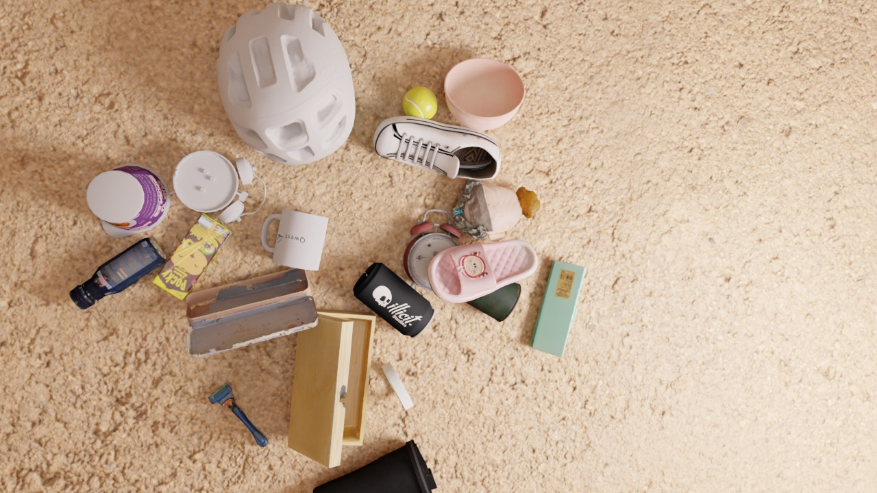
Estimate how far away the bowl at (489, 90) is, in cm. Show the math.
Opposite edges: (444, 92), (525, 92)
Actual size across the line of sight ≈ 15.2 cm
Size in pixels = 525 - 444 = 81 px
Focal length ≈ 630 px
Distance from the camera = focal length × actual size / size in pixels = 630 × 15.2 / 81 = 118.2 cm
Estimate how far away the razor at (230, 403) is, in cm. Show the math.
Opposite edges: (217, 389), (261, 446)
Actual size across the line of sight ≈ 13.3 cm
Size in pixels = √((261 - 217)² + (446 - 389)²) = 72 px
Distance from the camera = focal length × actual size / size in pixels = 630 × 13.3 / 72 = 116.4 cm
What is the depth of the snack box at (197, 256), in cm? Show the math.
Opposite edges: (217, 220), (166, 292)
Actual size across the line of sight ≈ 15.5 cm
Size in pixels = √((217 - 166)² + (292 - 220)²) = 88 px
Distance from the camera = focal length × actual size / size in pixels = 630 × 15.5 / 88 = 111.0 cm
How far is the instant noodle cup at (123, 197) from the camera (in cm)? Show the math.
Opposite edges: (86, 199), (169, 199)
Actual size across the line of sight ≈ 13.8 cm
Size in pixels = 169 - 86 = 83 px
Distance from the camera = focal length × actual size / size in pixels = 630 × 13.8 / 83 = 104.7 cm
